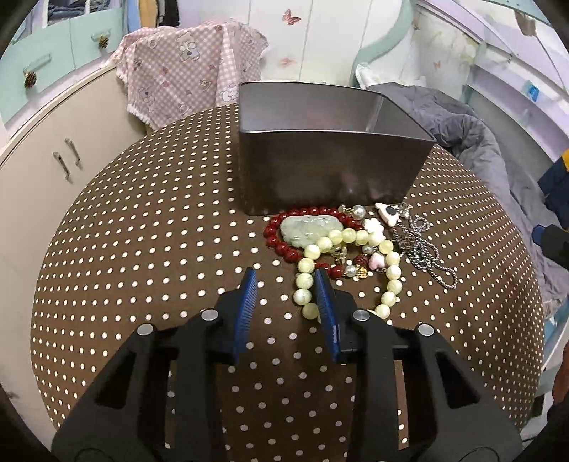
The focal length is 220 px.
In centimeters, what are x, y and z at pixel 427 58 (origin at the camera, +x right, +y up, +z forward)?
(112.1, 127.3, 109.0)

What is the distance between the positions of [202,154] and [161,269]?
123 millimetres

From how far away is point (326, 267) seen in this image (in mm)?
129

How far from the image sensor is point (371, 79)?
3.830 ft

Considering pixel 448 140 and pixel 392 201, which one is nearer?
pixel 392 201

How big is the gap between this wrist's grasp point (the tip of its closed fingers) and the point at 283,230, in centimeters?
3.0

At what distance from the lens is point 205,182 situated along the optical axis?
17.4 cm

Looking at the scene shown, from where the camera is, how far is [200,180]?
0.174 metres

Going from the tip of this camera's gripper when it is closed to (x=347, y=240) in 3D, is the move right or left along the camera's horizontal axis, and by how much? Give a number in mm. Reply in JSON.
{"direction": "right", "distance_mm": 41}

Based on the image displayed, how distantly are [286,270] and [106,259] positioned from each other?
0.131 m

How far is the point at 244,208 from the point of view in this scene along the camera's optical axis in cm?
15.9

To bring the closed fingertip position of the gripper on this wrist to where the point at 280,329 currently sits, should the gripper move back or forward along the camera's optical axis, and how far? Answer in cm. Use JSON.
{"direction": "back", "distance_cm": 2.3}

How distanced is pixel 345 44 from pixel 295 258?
163.4cm

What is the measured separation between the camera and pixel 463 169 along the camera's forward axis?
0.809 ft

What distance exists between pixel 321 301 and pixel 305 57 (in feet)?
5.290

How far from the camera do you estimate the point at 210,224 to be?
14.8 centimetres

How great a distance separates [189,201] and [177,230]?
28 mm

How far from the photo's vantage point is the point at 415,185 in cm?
19.9

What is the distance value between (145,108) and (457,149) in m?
1.490

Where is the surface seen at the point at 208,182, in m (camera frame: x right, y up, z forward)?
(-0.064, 0.031, 0.173)

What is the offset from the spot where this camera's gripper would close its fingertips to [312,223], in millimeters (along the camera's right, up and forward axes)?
(18, 33, 16)

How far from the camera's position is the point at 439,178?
0.215 metres

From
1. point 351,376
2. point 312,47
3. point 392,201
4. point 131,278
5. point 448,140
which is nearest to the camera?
point 351,376

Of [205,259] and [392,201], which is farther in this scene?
[392,201]

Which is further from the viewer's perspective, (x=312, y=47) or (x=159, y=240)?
(x=312, y=47)

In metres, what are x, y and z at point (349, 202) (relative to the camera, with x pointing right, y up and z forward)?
(0.049, 0.013, 0.165)

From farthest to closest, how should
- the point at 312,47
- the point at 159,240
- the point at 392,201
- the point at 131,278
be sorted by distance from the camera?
1. the point at 312,47
2. the point at 392,201
3. the point at 159,240
4. the point at 131,278
